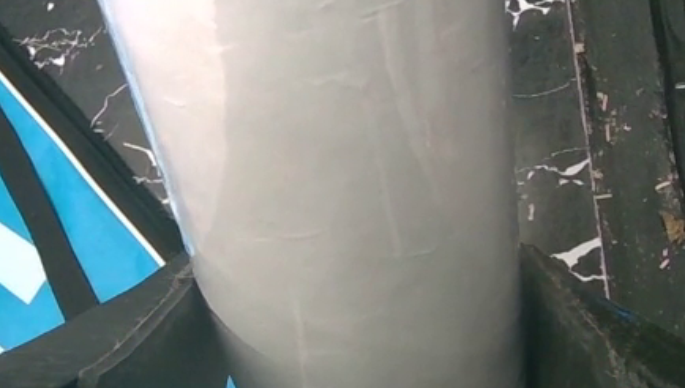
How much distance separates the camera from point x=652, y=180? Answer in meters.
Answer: It's 0.281 meters away.
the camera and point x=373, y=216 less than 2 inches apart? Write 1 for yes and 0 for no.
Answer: 0
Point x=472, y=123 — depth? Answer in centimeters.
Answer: I'd say 9.2 centimeters.
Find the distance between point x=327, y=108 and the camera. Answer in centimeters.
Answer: Maybe 8.4 centimeters.
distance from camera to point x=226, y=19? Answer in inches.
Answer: Roughly 3.1 inches.
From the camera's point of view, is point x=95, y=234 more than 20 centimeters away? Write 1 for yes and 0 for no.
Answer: 1
